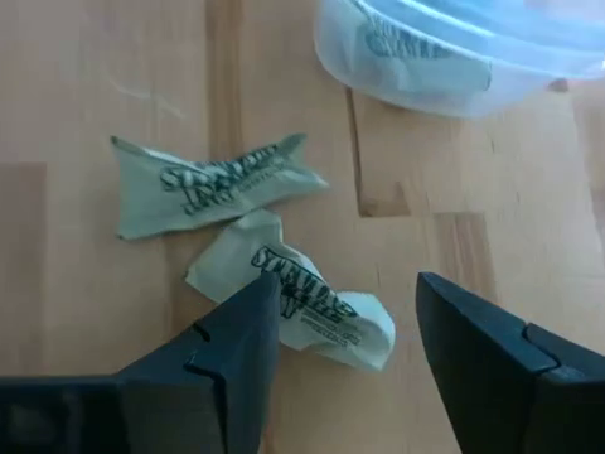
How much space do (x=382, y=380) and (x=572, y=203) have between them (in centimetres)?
9.2

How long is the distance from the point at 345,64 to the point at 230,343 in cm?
9.4

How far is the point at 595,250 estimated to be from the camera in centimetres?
13.8

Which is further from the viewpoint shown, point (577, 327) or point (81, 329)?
point (577, 327)

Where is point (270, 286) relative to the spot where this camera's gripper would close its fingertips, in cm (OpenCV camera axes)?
(-2.3, -0.4, -1.3)

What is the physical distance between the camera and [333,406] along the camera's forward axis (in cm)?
11.5

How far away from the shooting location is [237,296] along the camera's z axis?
8.9cm

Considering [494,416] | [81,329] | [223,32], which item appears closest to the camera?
[494,416]

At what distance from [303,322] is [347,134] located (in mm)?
60

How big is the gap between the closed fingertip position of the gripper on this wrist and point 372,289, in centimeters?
1.5

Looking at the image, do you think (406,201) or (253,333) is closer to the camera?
(253,333)

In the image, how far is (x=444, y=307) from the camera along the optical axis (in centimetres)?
8.9

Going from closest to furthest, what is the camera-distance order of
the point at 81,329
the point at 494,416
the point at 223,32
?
1. the point at 494,416
2. the point at 81,329
3. the point at 223,32

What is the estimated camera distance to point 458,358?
8.4 cm

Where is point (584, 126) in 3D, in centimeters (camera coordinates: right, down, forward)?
(10.4, -3.7, 14.6)

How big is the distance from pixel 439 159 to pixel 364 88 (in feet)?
0.11

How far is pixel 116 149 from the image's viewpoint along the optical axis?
0.11 metres

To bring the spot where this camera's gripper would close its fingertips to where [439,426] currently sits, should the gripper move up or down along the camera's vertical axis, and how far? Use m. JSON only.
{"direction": "down", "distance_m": 0.041}

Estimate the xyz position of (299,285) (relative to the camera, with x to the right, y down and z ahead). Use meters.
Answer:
(-0.001, 0.015, 0.108)

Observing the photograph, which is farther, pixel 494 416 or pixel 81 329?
pixel 81 329

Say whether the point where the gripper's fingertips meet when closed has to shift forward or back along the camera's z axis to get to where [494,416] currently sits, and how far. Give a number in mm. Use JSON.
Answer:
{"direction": "back", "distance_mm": 38}

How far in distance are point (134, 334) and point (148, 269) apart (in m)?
0.02

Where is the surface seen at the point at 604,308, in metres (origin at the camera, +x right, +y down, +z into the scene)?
(0.103, 0.028, 0.134)

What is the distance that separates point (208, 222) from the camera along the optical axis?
0.11m

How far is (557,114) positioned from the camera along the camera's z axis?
0.477ft

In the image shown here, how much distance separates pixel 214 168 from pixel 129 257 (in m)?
0.03

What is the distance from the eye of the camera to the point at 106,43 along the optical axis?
4.84 inches
